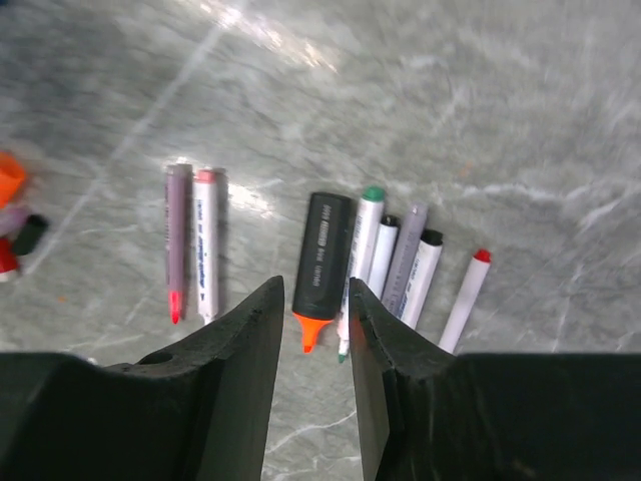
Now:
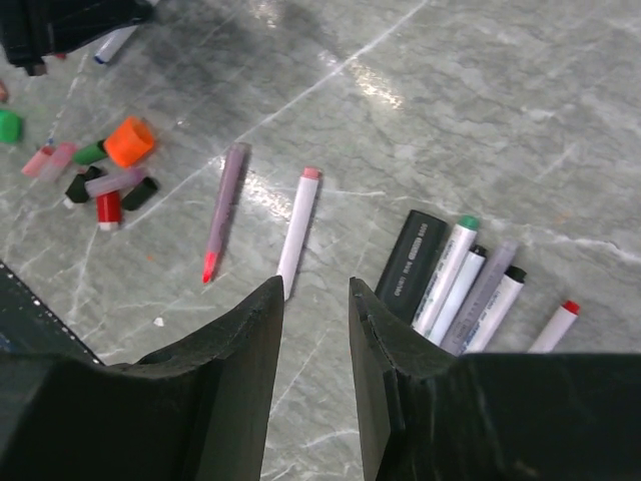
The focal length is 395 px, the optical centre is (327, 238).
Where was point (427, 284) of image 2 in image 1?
[346, 267]
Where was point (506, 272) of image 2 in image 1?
[421, 237]
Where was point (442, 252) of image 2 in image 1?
[353, 230]
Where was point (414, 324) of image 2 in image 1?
[342, 310]
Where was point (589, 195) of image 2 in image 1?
[488, 139]
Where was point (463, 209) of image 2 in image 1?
[365, 181]
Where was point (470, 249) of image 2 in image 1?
[380, 221]
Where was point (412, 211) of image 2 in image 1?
[312, 194]
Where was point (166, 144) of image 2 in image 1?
[41, 175]
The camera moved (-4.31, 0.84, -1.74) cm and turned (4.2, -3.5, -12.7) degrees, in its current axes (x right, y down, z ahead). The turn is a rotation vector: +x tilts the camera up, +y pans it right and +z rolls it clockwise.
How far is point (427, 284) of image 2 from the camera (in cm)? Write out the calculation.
In image 1: (346, 267)
Lens distortion: small
Without the rotation = (346, 267) rotated by (-4.2, 3.5, 12.7) degrees = (360, 302)
Shift in x = 360 - 427 = -67 px
Pixels from centre = 360 - 327 = 33 px
Depth = (focal length · move right - pixels from centre · move ahead) / shift = (395 · (-4.31) - 33 · (-1.74)) / (-67) = (-1702.45 - (-57.42)) / (-67) = -1645.03 / (-67) = 24.6 cm
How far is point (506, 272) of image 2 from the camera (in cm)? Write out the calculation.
In image 1: (421, 237)
Lens distortion: small
Without the rotation = (421, 237) rotated by (-4.2, 3.5, 12.7) degrees = (442, 290)
Shift in x = 442 - 506 = -64 px
Pixels from centre = 442 - 327 = 115 px
Depth = (focal length · move right - pixels from centre · move ahead) / shift = (395 · (-4.31) - 115 · (-1.74)) / (-64) = (-1702.45 - (-200.1)) / (-64) = -1502.35 / (-64) = 23.5 cm
